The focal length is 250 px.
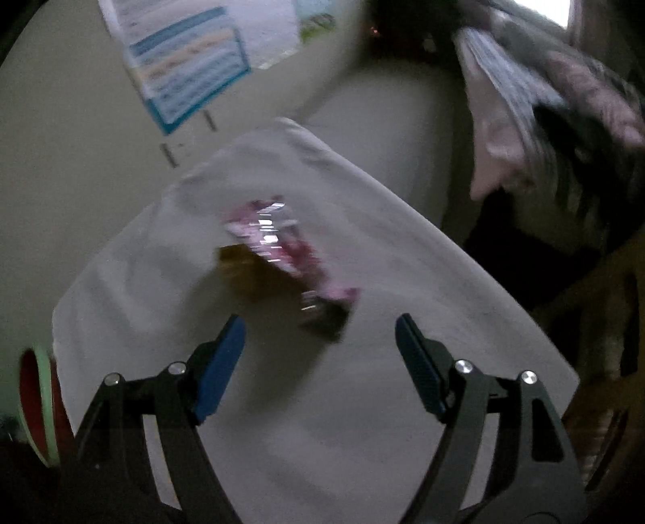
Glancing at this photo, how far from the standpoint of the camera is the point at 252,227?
19.8 cm

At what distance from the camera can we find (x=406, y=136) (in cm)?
97.7

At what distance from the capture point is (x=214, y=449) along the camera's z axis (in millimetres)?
147

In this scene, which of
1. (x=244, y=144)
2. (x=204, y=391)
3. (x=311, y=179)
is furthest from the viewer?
(x=244, y=144)

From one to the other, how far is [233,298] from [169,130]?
57.3 cm

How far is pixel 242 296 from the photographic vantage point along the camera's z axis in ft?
0.704

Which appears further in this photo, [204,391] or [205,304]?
[205,304]

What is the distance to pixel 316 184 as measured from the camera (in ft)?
0.888

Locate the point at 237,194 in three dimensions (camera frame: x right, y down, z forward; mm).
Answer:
(-99, -70, 276)

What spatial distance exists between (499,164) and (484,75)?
0.467m

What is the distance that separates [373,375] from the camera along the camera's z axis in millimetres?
172

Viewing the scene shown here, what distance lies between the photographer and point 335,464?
0.139m

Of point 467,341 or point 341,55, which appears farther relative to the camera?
point 341,55

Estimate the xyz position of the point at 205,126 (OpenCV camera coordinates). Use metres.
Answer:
(-0.350, -0.384, 0.614)

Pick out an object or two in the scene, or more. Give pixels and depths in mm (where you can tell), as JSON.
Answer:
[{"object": "white table", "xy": [403, 403], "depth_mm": 158}, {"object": "pink foil wrapper", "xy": [282, 246]}]

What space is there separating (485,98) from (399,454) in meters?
0.668

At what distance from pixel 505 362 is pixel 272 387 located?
0.203 m

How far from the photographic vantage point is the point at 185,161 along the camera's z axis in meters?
0.601
